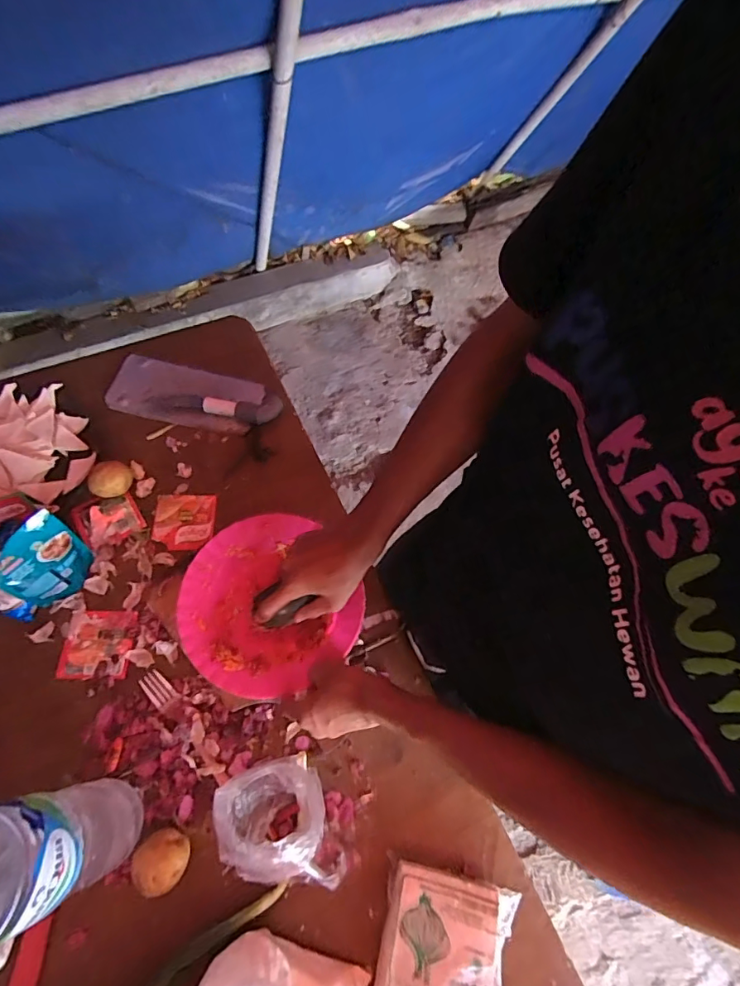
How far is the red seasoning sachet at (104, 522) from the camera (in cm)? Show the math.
Edges: (78, 534), (137, 505)
Real size ≈ 8.9 cm
Size in pixels = √((137 − 78)² + (534 − 505)²) = 66 px
Focal length ≈ 470 px
Distance = focal length × real size / size in pixels = 470 × 8.9 / 66 = 63.4 cm
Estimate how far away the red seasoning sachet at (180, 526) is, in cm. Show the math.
Edges: (153, 523), (215, 523)
Real size ≈ 8.4 cm
Size in pixels = 215 − 153 = 62 px
Distance = focal length × real size / size in pixels = 470 × 8.4 / 62 = 63.7 cm
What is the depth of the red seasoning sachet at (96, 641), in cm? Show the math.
Edges: (62, 646), (134, 646)
Real size ≈ 8.6 cm
Size in pixels = 134 − 62 = 72 px
Distance = focal length × real size / size in pixels = 470 × 8.6 / 72 = 56.1 cm
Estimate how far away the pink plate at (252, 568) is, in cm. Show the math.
Edges: (175, 607), (365, 607)
Real size ≈ 23.4 cm
Size in pixels = 365 − 175 = 190 px
Distance = focal length × real size / size in pixels = 470 × 23.4 / 190 = 57.9 cm
